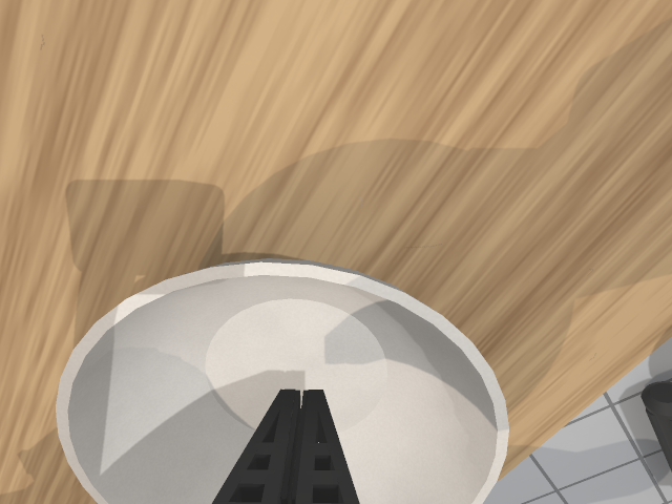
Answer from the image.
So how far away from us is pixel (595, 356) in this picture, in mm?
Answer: 132 millimetres
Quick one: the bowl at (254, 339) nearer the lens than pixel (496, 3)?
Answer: No
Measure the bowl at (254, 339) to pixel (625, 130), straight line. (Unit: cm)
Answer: 12.4 centimetres
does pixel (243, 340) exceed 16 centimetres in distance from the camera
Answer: No
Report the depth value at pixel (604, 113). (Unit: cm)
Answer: 9.8 centimetres
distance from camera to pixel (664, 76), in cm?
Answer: 9.4 centimetres
